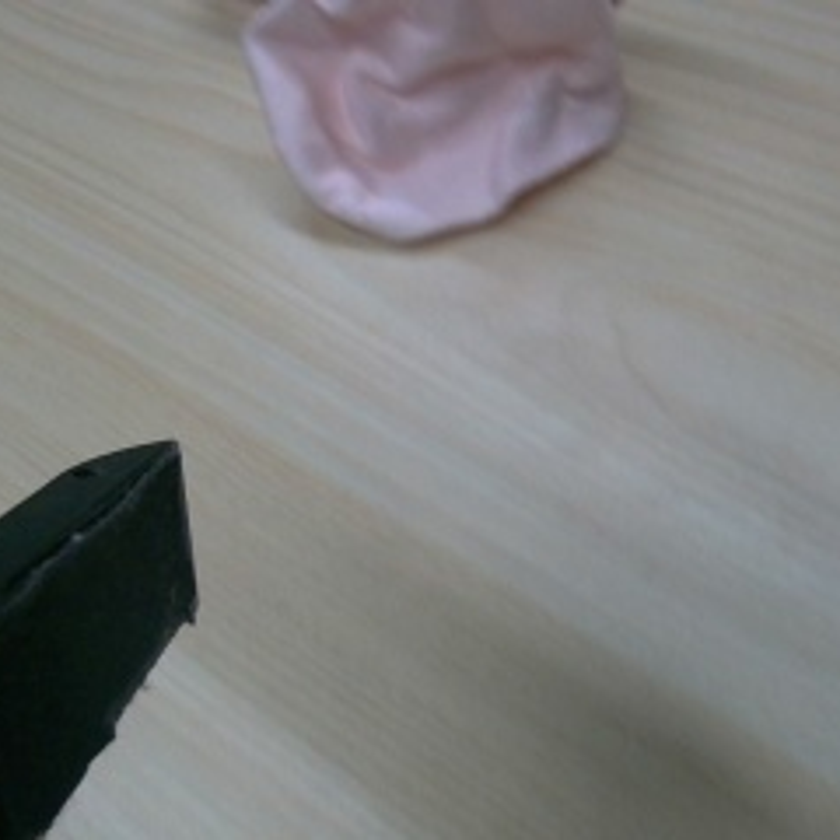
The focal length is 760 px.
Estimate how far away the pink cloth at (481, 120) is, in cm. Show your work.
True size ≈ 9.3 cm
Endpoints: (271, 120), (621, 120)
Size in pixels = 621 - 271 = 350 px
Distance = focal length · true size / size in pixels = 760 · 9.3 / 350 = 20.2 cm
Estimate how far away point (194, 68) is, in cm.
23.1
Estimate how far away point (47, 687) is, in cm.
6.3
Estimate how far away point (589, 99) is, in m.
0.209
